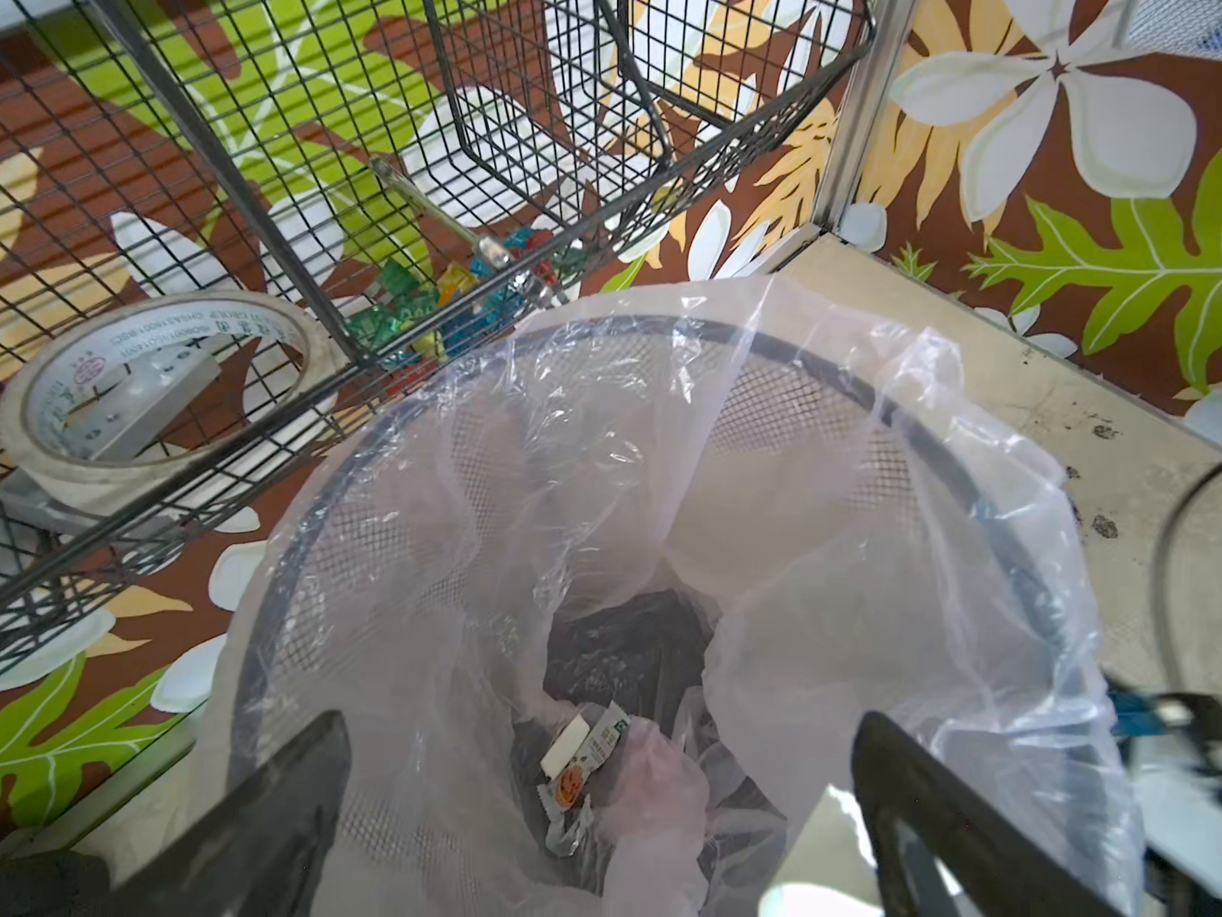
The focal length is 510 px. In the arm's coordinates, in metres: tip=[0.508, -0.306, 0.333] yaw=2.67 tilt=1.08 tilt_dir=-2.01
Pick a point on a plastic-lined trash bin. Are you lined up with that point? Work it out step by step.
Plastic-lined trash bin: pixel (703, 510)
Spot straight below the gripper: (632, 809)
Error right in the picture ≈ 0.042 m
Error up in the picture ≈ 0.107 m
Picture right, in the arm's axes = (cos(yaw), sin(yaw)) = (cos(2.67), sin(2.67)) = (-0.891, 0.454)
Picture up, in the arm's axes = (-sin(yaw), cos(yaw)) = (-0.454, -0.891)
Move = error right × picture right + error up × picture up = 0.042 × (-0.891, 0.454) + 0.107 × (-0.454, -0.891) = (-0.086, -0.076) m
Target = tip + move = (0.508, -0.306) + (-0.086, -0.076) = (0.422, -0.382) m
Length of the move = √((-0.086)² + (-0.076)²) = 0.115 m
Lined up (within 0.02 m)? 0.115 ≥ 0.02, so no
